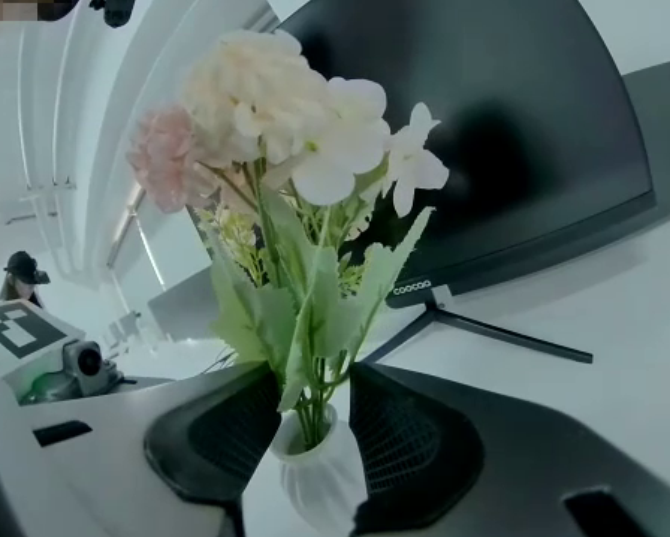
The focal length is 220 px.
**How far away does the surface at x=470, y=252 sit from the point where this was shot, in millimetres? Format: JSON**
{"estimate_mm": 218}

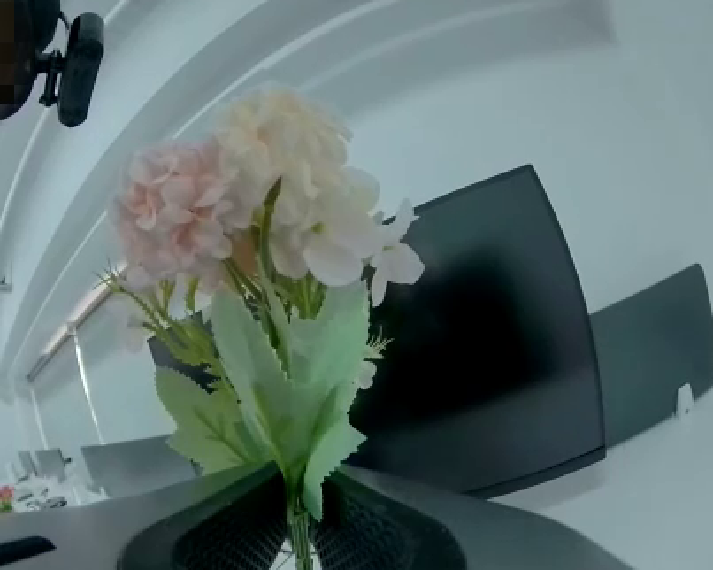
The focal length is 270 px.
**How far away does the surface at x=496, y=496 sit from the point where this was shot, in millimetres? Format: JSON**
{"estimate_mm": 257}

